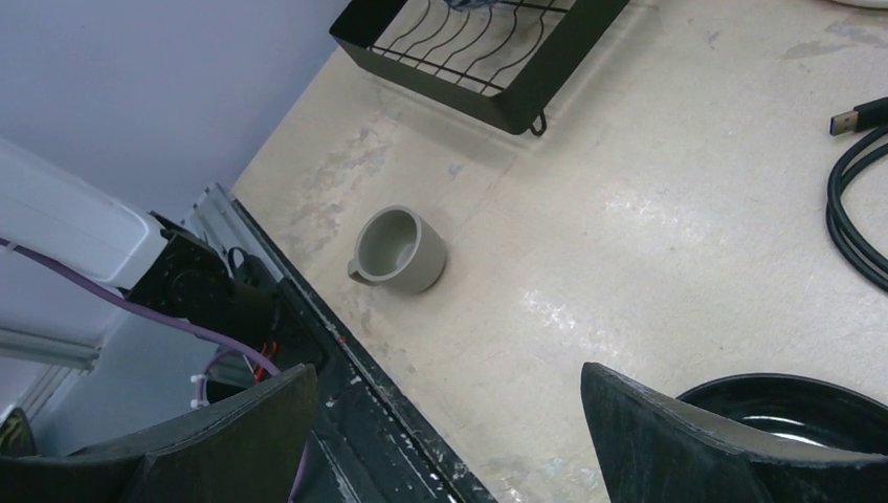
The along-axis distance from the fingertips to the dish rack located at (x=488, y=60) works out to 396 millimetres.
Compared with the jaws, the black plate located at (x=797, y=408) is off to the right.
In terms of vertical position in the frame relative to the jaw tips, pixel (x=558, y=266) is further up.
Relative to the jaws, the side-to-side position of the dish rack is 45 millimetres to the right.
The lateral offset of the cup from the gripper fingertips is 46 millimetres to the left.
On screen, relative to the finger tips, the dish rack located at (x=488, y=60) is higher.
